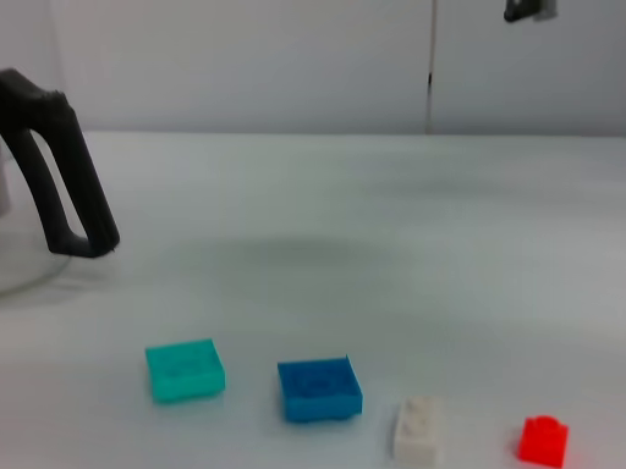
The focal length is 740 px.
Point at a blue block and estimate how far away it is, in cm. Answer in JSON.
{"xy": [319, 389], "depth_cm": 30.9}
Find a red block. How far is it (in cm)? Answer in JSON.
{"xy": [543, 440], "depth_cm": 27.7}
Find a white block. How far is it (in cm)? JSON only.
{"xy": [415, 431], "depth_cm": 28.4}
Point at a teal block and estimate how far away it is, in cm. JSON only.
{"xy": [185, 368], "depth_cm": 32.8}
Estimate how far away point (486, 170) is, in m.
0.630
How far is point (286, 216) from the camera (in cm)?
54.6
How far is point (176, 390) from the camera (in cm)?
32.1
